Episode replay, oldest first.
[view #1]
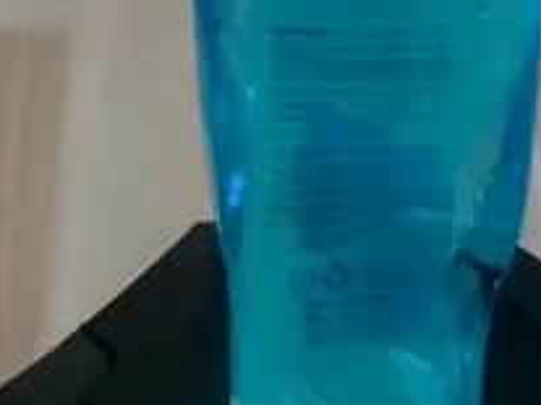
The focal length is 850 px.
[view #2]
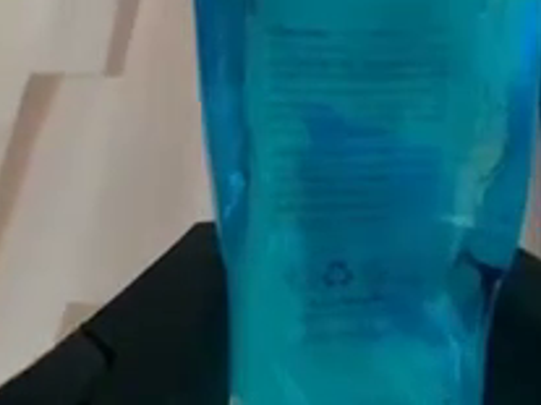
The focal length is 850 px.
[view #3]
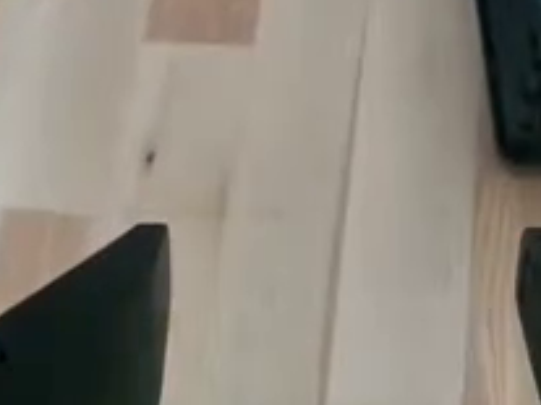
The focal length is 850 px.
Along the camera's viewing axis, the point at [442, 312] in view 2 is 0.089 m out.
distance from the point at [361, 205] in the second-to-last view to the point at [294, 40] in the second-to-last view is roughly 0.018 m
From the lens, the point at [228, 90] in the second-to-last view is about 0.083 m away.
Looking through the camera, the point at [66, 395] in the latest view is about 0.069 m away.
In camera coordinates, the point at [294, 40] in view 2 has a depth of 0.077 m.
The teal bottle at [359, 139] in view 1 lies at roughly 0.080 m from the camera.
